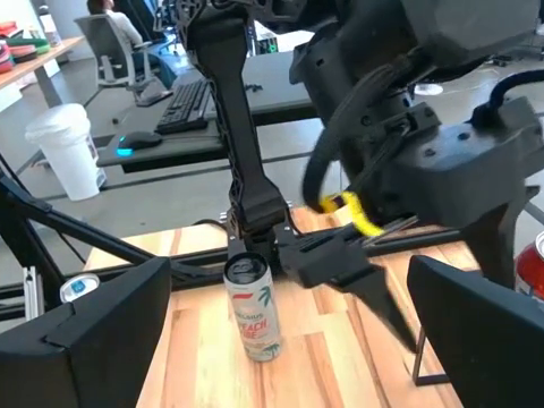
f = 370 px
What distance separates the spot at pixel column 507, row 305 from the camera? (Unit: millimetres) Leave out the unit.
74
Depth to the spot at pixel column 458, row 101, please. (Unit: millimetres) Leave out the unit.
3272
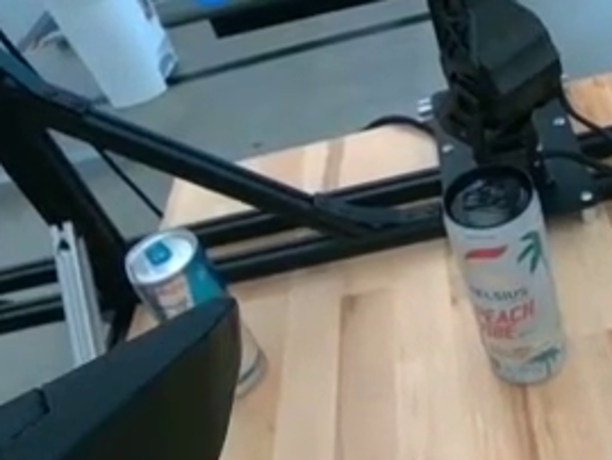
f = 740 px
What distance separates the spot at pixel column 576, row 274 from the camera? (Unit: millimetres) Leave out the unit.
548
Depth to the spot at pixel column 374, row 340, please. (Unit: millimetres) Leave out the unit.
576
